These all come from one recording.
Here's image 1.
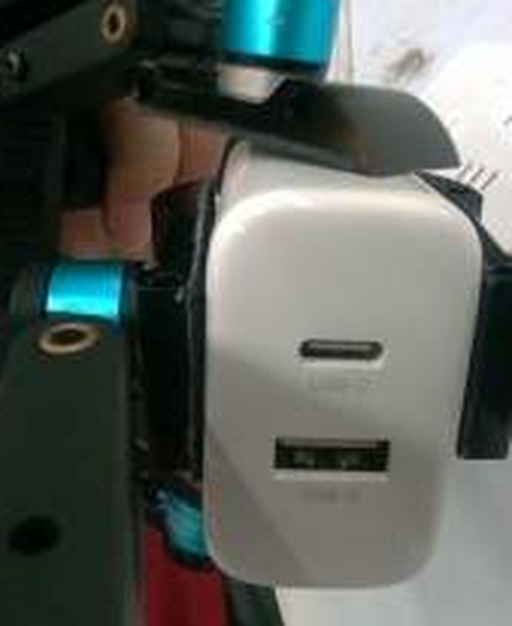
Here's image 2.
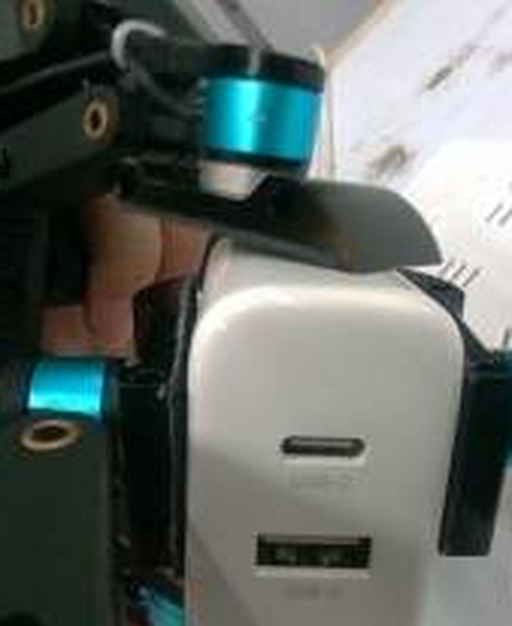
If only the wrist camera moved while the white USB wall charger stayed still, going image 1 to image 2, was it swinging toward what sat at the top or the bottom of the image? The top.
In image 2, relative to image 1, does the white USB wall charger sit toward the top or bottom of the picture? Bottom.
